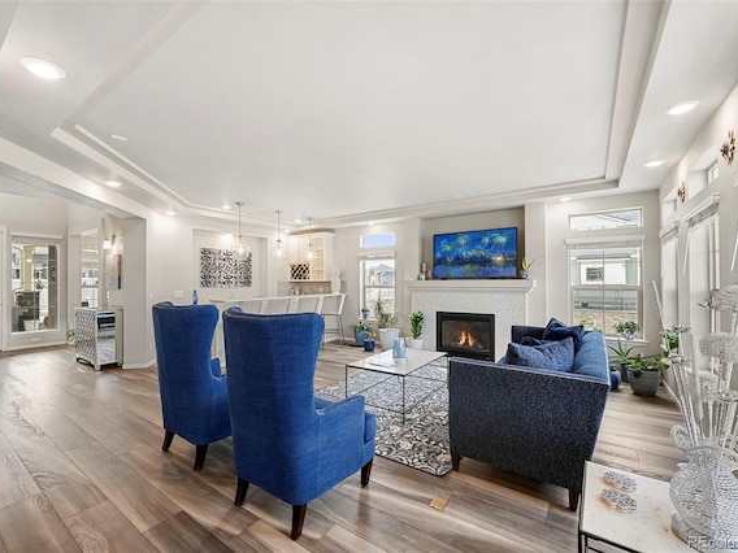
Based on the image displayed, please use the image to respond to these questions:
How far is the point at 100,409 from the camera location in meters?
3.67

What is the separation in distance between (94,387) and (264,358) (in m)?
4.13

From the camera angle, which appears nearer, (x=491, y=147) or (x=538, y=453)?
(x=538, y=453)

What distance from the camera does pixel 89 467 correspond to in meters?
2.52

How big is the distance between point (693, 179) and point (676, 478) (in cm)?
330

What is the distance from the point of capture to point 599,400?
206 cm

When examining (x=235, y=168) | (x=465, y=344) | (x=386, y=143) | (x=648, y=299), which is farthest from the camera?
(x=465, y=344)

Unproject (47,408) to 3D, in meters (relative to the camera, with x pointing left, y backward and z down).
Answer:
(3.46, -3.70, 1.42)

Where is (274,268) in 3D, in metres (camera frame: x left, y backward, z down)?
(2.18, -8.09, -0.19)

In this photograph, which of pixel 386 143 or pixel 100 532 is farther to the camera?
pixel 386 143

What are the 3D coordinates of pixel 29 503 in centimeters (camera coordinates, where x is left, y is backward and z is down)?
(209, -211, 140)

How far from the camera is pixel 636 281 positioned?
16.6ft

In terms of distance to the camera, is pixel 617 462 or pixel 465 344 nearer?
pixel 617 462

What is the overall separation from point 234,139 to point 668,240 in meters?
5.01

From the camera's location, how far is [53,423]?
3295mm

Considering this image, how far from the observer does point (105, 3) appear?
59.1 inches

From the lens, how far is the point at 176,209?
5.68 m

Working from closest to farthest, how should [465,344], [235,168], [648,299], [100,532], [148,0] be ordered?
[148,0]
[100,532]
[235,168]
[648,299]
[465,344]

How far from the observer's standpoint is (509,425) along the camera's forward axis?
7.62 ft

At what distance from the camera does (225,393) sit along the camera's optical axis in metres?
2.69

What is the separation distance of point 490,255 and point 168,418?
5179 millimetres

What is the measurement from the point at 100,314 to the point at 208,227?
7.52 feet

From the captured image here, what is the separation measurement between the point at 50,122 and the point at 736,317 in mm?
4071
